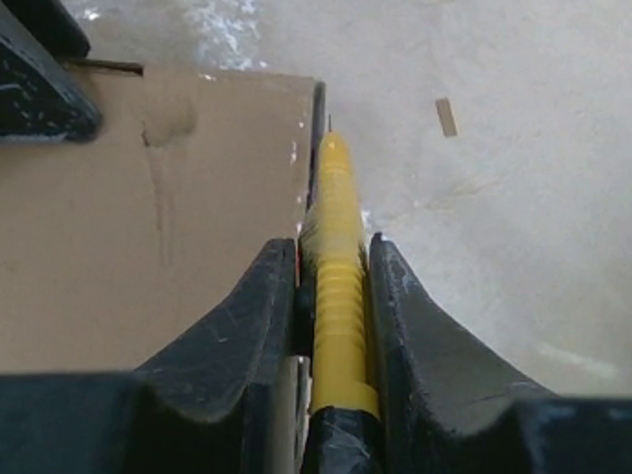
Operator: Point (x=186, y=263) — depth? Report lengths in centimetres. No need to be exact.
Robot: Point (x=186, y=263) lies at roughly 25 cm from the camera.
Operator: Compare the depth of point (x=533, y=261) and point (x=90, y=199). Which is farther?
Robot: Measured from the camera, the farther of point (x=533, y=261) and point (x=90, y=199) is point (x=533, y=261).
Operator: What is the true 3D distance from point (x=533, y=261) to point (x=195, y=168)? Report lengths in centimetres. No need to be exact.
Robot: The distance from point (x=533, y=261) to point (x=195, y=168) is 16 cm.
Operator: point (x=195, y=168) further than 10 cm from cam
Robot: Yes.
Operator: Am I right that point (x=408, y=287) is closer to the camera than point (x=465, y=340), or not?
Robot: No.
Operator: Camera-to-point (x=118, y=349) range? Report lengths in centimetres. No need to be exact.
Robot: The distance between the camera and point (x=118, y=349) comes out to 25 cm.
